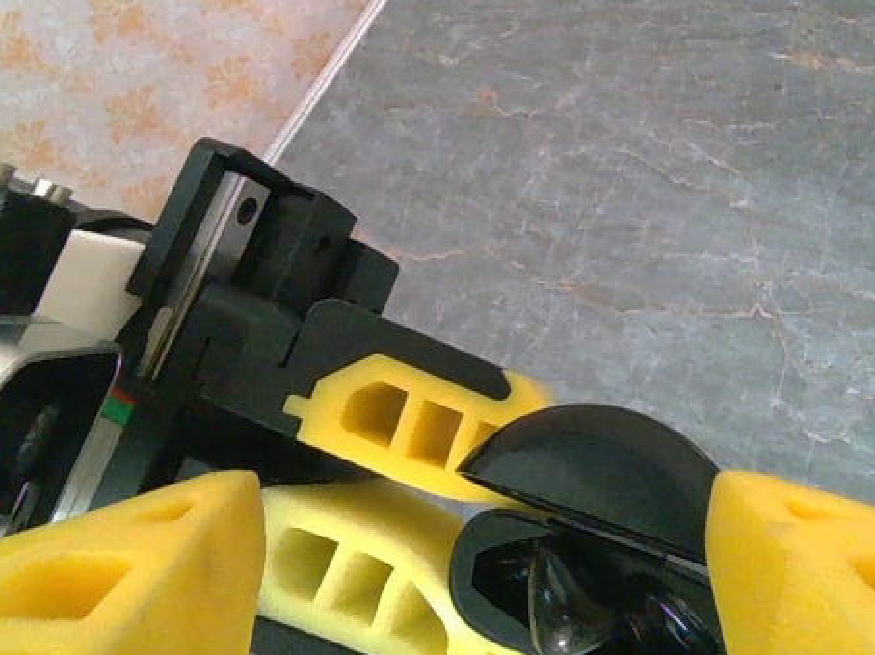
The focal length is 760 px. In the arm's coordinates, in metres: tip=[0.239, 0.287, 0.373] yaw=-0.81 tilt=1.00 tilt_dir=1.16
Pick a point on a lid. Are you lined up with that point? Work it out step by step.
Lid: at (592, 471)
Going straight down, the gripper lands at: (551, 514)
Offset right in the image: about 0.006 m
Offset up in the image: about 0.005 m
Image right, in the arm's axes = (cos(yaw), sin(yaw)) = (cos(-0.81), sin(-0.81)) = (0.689, -0.724)
Image up, in the arm's axes = (-sin(yaw), cos(yaw)) = (0.724, 0.689)
Move = offset right * image right + offset up * image up = 0.006 * (0.689, -0.724) + 0.005 * (0.724, 0.689) = (0.008, -0.001) m
Target = tip + move = (0.239, 0.287) + (0.008, -0.001) = (0.247, 0.286) m
Length of the move = sqrt(0.008^2 + (-0.001)^2) = 0.008 m
Lined up (within 0.02 m)? 0.008 < 0.02, so yes
